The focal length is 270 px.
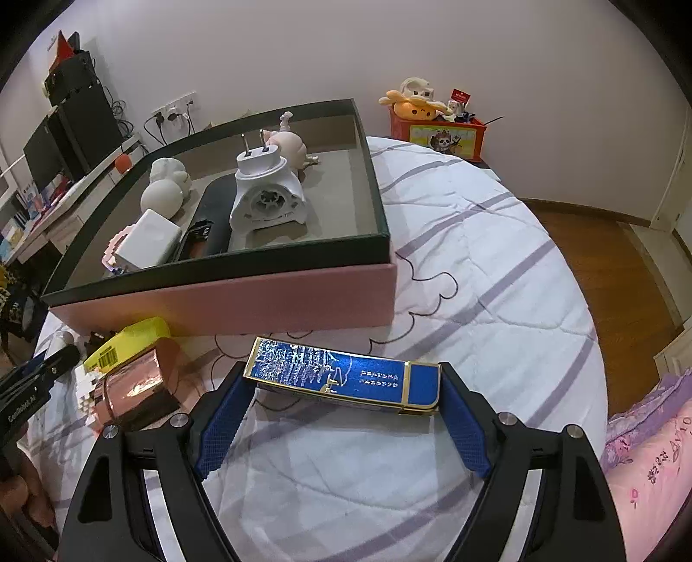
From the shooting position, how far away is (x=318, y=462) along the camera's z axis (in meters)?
0.100

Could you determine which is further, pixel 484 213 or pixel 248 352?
pixel 484 213

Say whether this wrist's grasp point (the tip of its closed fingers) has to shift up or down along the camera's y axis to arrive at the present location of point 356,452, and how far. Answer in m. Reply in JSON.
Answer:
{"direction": "down", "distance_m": 0.031}

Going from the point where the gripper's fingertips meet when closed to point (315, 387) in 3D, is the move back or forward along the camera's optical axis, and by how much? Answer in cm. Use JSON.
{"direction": "back", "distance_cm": 3.1}

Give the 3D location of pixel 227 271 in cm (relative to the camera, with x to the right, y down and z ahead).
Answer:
(-4.7, -1.0, 10.4)

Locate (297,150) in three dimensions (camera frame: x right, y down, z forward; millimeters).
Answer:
(-38, -127, 204)

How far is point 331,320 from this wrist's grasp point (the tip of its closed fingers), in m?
0.026

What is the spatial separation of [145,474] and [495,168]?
60.12 inches

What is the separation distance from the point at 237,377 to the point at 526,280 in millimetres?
170

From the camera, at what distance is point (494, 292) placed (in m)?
0.138

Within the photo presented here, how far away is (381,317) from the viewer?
0.430 feet

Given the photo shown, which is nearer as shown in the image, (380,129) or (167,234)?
(167,234)

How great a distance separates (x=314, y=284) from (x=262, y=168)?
10.1 centimetres

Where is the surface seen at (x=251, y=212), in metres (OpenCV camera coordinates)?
(-0.063, -0.059, 0.173)

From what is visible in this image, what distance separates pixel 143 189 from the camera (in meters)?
0.255

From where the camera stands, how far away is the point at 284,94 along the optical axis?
2.682 ft

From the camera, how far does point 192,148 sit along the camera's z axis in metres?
0.253

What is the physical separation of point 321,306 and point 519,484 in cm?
10.5

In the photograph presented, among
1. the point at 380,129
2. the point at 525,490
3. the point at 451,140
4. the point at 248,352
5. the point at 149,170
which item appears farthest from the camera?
the point at 380,129

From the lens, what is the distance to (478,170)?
0.715ft

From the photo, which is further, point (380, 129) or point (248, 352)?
point (380, 129)

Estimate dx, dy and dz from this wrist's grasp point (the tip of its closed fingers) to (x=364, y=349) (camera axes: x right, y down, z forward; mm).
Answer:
(10, -10, 2)

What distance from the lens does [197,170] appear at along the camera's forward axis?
0.276 m

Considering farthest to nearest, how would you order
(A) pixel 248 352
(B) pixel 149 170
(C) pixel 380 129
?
(C) pixel 380 129 → (B) pixel 149 170 → (A) pixel 248 352

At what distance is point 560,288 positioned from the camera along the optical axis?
0.133 metres

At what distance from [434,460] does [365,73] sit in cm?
114.6

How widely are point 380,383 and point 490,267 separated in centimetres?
10.7
